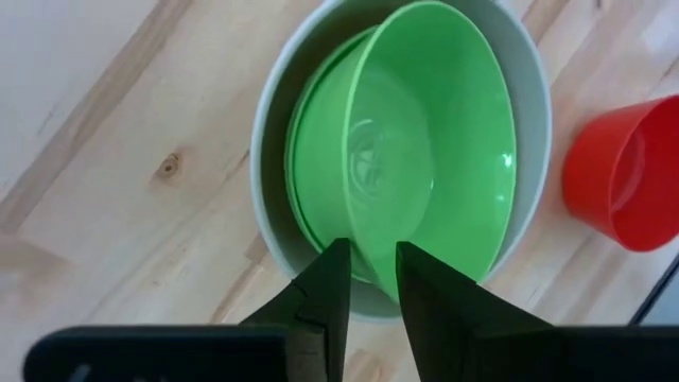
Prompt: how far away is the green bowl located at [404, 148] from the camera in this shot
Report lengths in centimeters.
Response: That's 16.9 centimetres.

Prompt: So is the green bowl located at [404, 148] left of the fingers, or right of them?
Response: Hmm, right.

